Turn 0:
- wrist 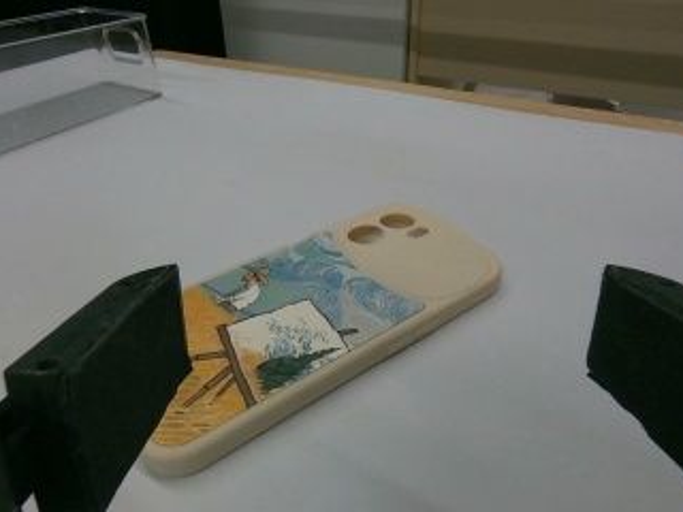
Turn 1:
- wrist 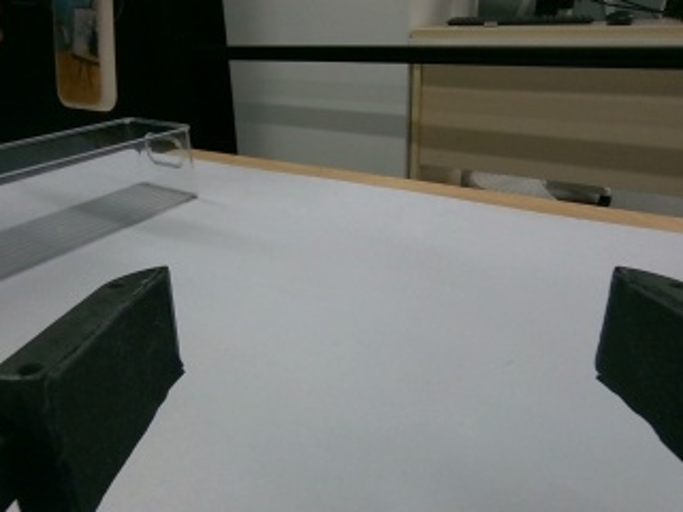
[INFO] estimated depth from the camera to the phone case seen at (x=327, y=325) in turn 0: 7 inches.
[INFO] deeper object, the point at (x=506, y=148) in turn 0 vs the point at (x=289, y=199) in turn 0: The point at (x=506, y=148) in turn 0.
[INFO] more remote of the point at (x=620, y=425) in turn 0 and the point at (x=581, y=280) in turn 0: The point at (x=581, y=280) in turn 0.
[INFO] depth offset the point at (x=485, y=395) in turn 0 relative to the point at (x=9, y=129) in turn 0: -8 inches.
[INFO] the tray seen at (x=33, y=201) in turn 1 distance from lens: 14 inches.
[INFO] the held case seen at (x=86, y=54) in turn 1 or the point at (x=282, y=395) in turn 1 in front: The point at (x=282, y=395) in turn 1.
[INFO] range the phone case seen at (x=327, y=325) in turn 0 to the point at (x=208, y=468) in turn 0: 3 inches.
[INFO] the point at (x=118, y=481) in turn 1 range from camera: 7 inches.
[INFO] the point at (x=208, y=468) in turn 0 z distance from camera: 6 inches.
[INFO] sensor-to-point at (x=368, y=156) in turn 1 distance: 64 inches.
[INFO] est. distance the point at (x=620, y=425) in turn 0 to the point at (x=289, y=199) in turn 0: 8 inches.
